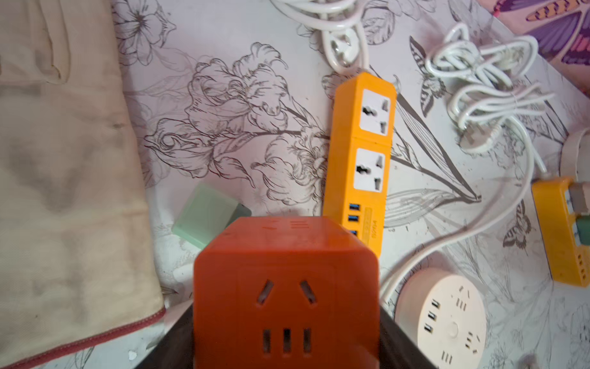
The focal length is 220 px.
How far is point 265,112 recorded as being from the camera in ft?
0.662

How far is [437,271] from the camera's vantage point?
0.834 feet

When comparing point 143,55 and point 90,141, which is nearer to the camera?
point 90,141

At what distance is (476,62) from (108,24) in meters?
0.387

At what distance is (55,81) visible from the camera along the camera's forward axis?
134mm

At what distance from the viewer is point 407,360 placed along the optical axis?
6.2 centimetres

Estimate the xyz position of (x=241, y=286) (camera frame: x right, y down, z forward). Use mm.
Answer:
(-16, 29, 66)

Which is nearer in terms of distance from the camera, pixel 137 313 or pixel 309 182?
pixel 137 313

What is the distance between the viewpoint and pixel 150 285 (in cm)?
15.2

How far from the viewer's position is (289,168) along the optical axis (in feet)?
0.682

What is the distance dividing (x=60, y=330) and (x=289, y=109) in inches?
8.78

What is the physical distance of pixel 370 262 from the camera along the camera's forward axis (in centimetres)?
6.9

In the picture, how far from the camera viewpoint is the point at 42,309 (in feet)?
0.421

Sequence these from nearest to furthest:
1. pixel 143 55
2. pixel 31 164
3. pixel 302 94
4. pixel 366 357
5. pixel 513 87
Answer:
1. pixel 366 357
2. pixel 31 164
3. pixel 143 55
4. pixel 302 94
5. pixel 513 87

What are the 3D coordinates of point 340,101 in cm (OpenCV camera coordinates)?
(4.2, -7.4, 20.6)

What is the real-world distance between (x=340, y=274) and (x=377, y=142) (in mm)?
158

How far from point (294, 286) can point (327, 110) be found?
192mm
